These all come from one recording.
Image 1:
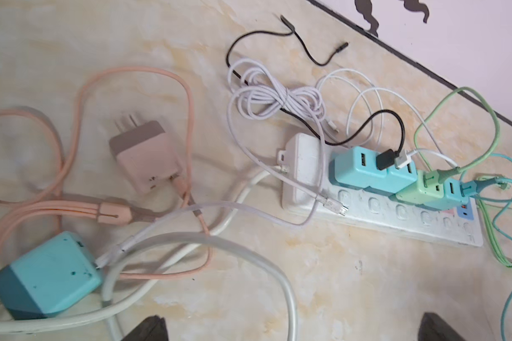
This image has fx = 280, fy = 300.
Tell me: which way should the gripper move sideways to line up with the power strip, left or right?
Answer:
Right.
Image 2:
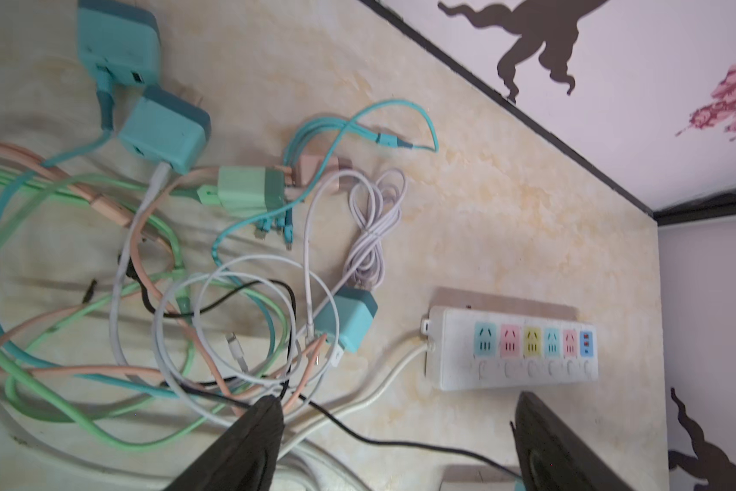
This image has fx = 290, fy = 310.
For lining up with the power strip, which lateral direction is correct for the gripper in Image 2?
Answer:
Right.
